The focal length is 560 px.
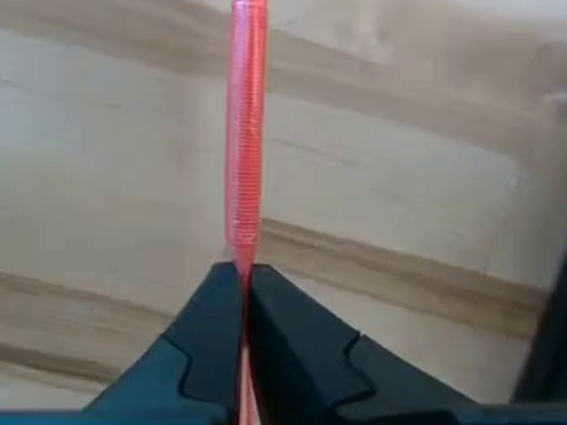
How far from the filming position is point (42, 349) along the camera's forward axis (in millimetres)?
130

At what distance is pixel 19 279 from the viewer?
4.94 inches

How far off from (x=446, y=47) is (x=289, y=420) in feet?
0.34

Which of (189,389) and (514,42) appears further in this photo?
(514,42)

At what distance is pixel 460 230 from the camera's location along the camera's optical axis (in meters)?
0.16

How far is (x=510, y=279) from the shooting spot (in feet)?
0.55

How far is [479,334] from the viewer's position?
168 millimetres

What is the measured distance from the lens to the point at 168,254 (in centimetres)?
13.5

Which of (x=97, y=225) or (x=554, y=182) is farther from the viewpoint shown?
(x=554, y=182)

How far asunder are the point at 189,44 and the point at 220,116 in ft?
0.06

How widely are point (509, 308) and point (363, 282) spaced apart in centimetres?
4.5

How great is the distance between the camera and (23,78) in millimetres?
117

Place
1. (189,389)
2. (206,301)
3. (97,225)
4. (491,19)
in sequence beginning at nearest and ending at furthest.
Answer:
(189,389) → (206,301) → (97,225) → (491,19)

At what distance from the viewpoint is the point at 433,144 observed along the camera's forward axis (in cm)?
15.1

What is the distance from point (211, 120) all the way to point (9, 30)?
1.93 inches

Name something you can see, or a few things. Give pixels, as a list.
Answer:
- thin red utensil [246,97]

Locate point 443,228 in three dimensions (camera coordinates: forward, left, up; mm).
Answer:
(157, -41, -4)

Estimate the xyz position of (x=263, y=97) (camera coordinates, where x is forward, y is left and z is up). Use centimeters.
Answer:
(12.6, 0.5, 2.6)
